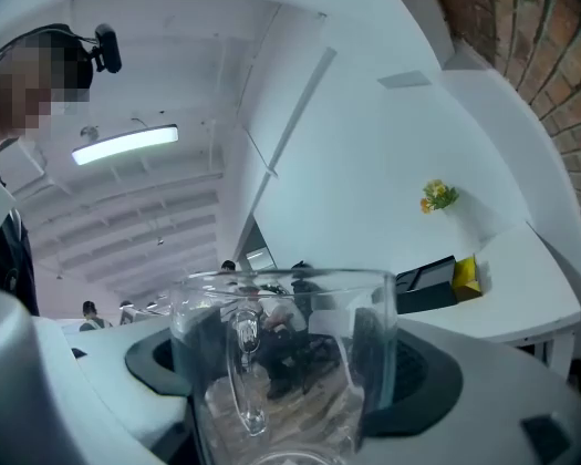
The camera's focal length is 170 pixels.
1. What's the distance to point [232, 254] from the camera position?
Depth: 442.8 cm.
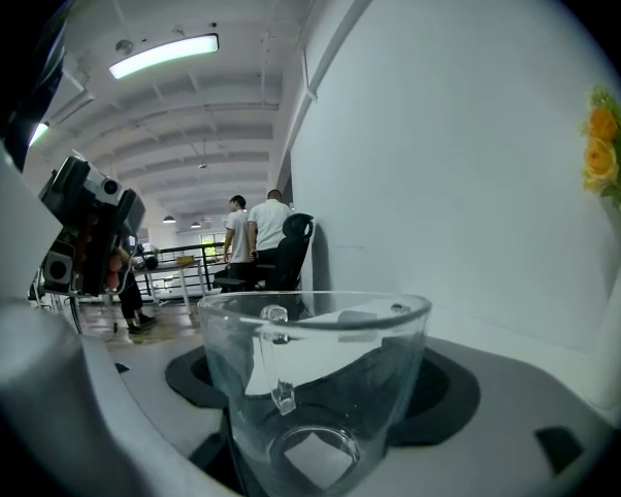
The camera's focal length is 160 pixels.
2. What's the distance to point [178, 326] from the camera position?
Depth: 164.9 cm.
